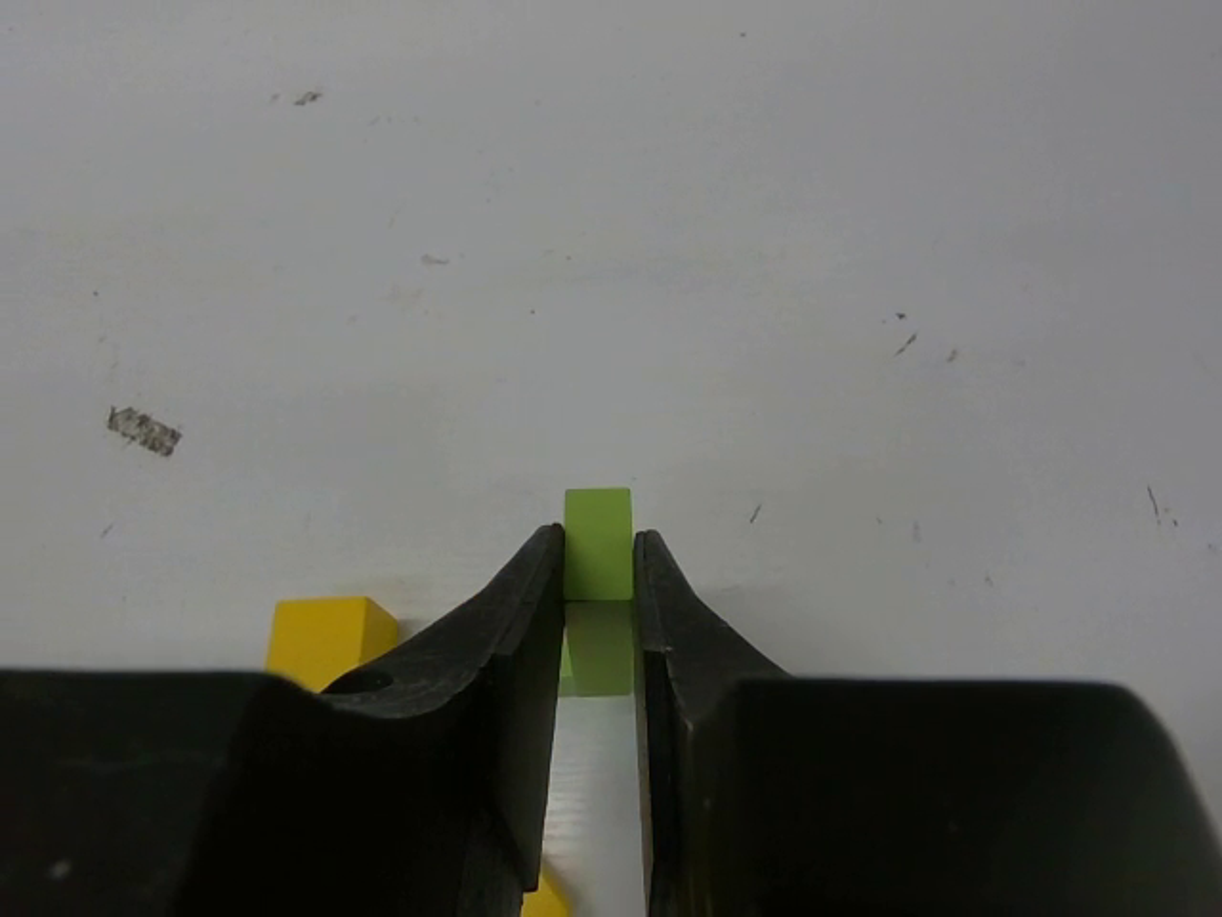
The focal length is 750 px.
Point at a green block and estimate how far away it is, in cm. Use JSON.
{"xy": [596, 514], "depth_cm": 14.1}
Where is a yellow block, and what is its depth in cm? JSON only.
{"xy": [325, 639], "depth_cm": 18.9}
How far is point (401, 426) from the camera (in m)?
0.245
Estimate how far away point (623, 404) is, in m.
0.244
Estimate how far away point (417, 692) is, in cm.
7.2
